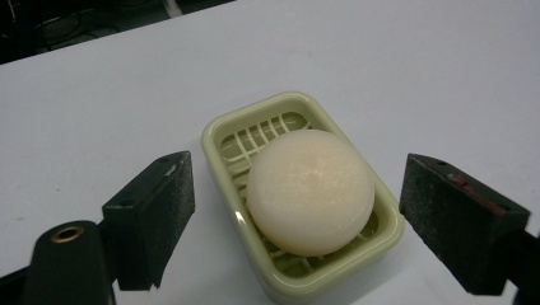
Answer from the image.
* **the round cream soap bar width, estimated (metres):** 0.063
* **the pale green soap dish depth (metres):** 0.145
